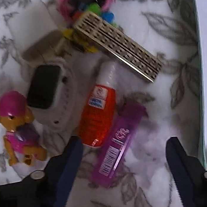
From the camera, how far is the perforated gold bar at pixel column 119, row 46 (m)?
0.144 meters.
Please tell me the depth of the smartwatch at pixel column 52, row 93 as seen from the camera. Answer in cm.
12.9 centimeters.
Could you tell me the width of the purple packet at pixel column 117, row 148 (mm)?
20 millimeters.
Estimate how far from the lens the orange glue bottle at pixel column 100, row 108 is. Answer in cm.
14.9 centimeters.
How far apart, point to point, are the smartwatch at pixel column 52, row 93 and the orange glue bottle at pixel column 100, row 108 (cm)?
4.1 centimeters.
